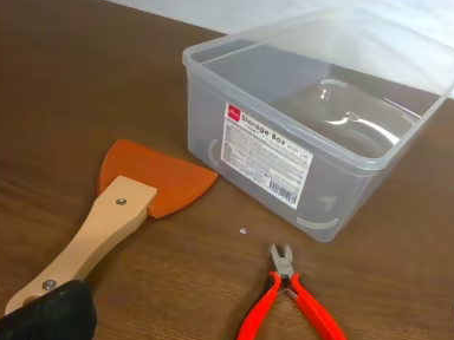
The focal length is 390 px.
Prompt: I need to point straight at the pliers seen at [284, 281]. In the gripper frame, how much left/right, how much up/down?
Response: In the end effector's frame, pointing the fingers straight at the pliers seen at [284, 281] calls for a shift of 0.4 cm to the right and 12.5 cm down.

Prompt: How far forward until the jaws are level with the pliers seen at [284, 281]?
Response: Depth-wise, along the approach, the pliers seen at [284, 281] lies in front of the fingers by 13.9 cm.

